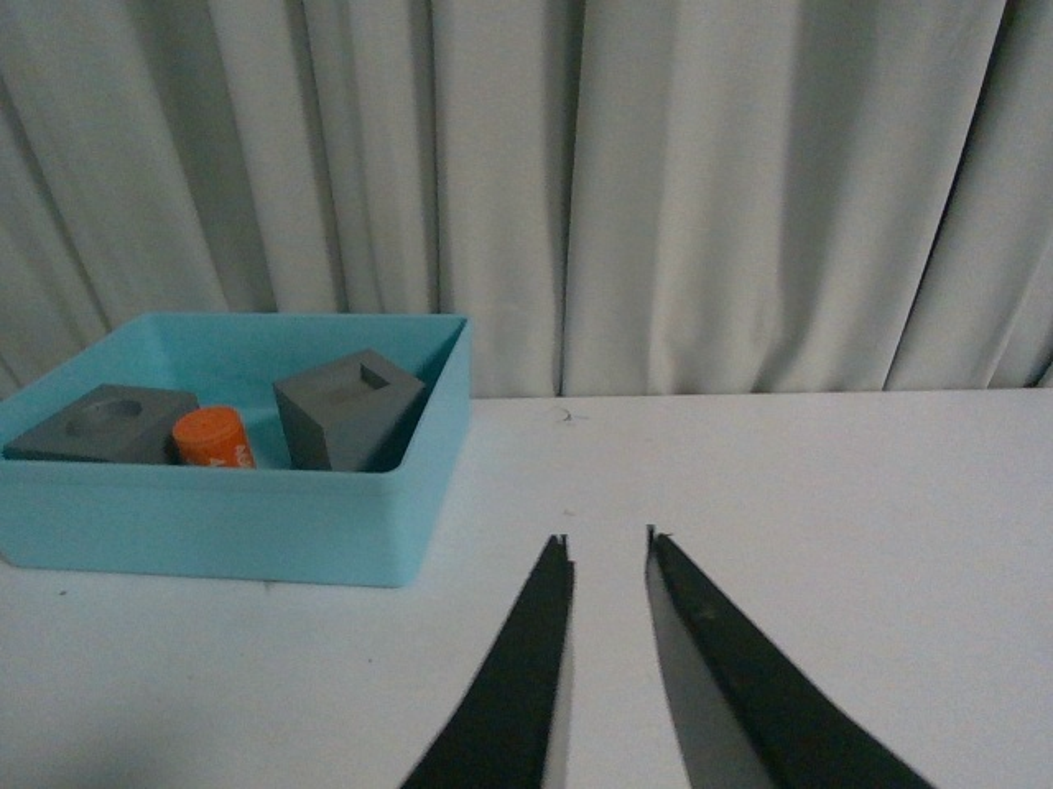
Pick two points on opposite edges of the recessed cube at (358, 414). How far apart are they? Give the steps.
Real span: about 11.7 cm
Edge pixels: (284, 433), (420, 399)
Span in the image = sqrt((420 - 284)^2 + (433 - 399)^2) = 140 px
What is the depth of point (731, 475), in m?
0.550
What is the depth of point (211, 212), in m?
0.575
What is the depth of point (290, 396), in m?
0.498
